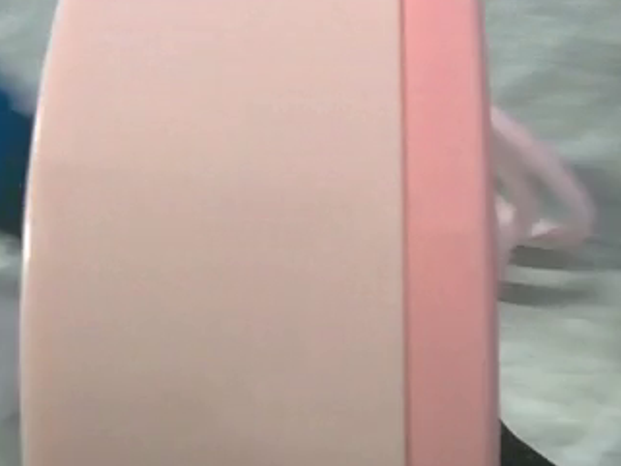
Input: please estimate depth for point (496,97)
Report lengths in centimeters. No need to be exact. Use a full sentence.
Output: The distance from the camera to point (496,97) is 30 centimeters.
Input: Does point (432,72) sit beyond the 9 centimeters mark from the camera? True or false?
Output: false
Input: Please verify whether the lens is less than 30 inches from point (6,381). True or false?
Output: true
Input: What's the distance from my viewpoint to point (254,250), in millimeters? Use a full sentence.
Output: Point (254,250) is at a depth of 61 millimeters.
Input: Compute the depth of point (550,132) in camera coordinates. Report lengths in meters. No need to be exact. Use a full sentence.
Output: In this image, the depth of point (550,132) is roughly 0.28 meters.
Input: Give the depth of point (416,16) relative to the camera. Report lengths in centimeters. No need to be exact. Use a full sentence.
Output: From where the picture was taken, point (416,16) is about 7 centimeters away.
